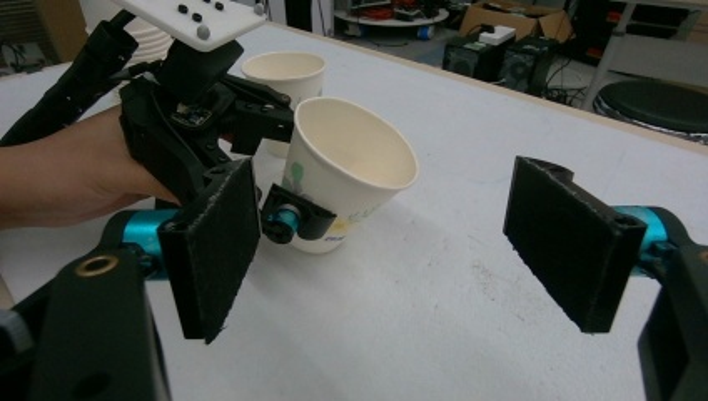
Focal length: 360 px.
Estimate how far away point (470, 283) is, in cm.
23.3
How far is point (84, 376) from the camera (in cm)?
4.5
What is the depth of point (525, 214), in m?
0.103
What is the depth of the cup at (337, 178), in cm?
20.2
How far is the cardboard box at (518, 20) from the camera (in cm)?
227.0
